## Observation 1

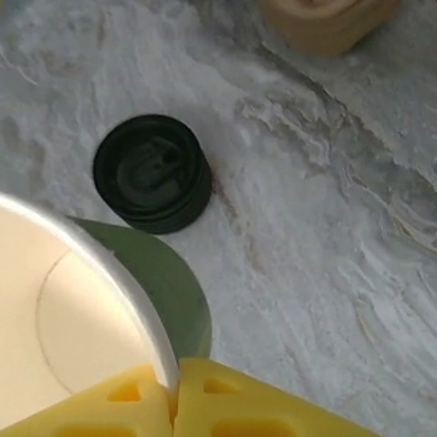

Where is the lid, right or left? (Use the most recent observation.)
Left.
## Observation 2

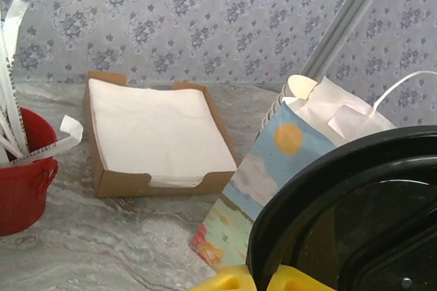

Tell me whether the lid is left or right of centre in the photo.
Right.
